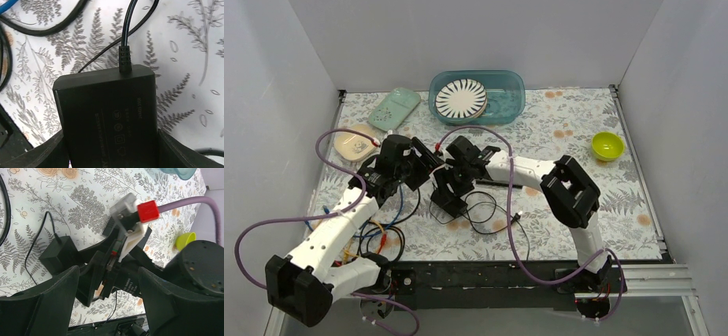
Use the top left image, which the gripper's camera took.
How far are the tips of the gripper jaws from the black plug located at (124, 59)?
6 centimetres.
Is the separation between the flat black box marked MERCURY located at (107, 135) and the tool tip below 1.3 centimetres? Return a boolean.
False
